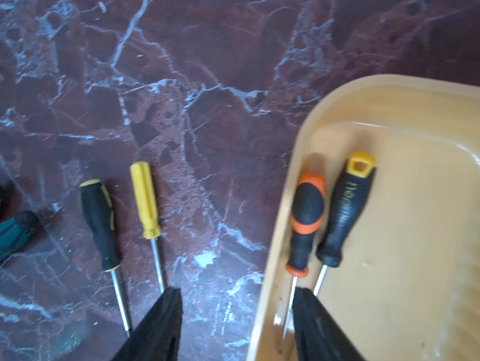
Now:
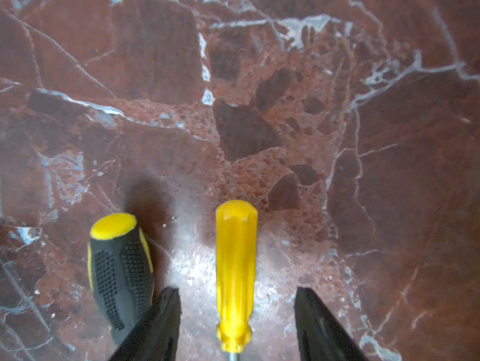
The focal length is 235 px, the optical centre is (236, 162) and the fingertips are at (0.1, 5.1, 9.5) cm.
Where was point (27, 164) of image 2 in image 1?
[56, 170]
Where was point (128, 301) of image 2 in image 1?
[97, 215]
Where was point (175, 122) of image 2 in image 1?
[115, 135]
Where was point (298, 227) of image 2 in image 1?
[175, 171]
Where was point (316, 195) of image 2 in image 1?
[178, 154]
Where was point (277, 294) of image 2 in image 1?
[173, 210]
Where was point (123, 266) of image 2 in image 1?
[93, 197]
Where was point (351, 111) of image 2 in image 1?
[184, 113]
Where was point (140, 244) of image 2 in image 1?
[103, 191]
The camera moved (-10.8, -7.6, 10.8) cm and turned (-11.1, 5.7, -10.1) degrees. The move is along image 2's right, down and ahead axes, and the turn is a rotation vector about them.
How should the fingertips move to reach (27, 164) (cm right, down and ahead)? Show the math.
Same point in image 1: (56, 170)
Lens distortion: small
With the camera's turn undone = (56, 170) rotated by (11.1, -5.7, 10.1) degrees = (16, 85)
Disparity in y = 85 - 164 = -79 px
Pixels from centre = 85 - 162 = -77 px
Depth = (focal length × move down - pixels from centre × move ahead) / disparity = (235 × (-7.6) - (-77) × 10.8) / (-79) = (-1786 - (-831.6)) / (-79) = -954.4 / (-79) = 12.1 cm
Right of the camera = (x - centre x) × depth / focal length = (27 - 236) × 12.1 / 235 = -10.8 cm
Down from the camera = (y - centre y) × depth / focal length = (164 - 162) × 12.1 / 235 = 0.1 cm
Offset = (right, down, depth) - fingertips = (-10.8, 0.1, 12.1) - (0.1, 5.1, 9.5) = (-10.9, -5.0, 2.6) cm
Is that point where the fingertips would close? no
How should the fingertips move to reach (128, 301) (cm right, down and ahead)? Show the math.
Same point in image 1: (97, 215)
Lens distortion: small
With the camera's turn undone = (97, 215) rotated by (11.1, -5.7, 10.1) degrees = (62, 142)
Disparity in y = 142 - 301 = -159 px
Pixels from centre = 142 - 162 = -20 px
Depth = (focal length × move down - pixels from centre × move ahead) / disparity = (235 × (-7.6) - (-20) × 10.8) / (-159) = (-1786 - (-216)) / (-159) = -1570 / (-159) = 9.9 cm
Right of the camera ≈ -4.6 cm
Down from the camera ≈ 5.4 cm
Offset = (right, down, depth) - fingertips = (-4.6, 5.4, 9.9) - (0.1, 5.1, 9.5) = (-4.7, 0.3, 0.4) cm
Is that point where the fingertips would close? maybe
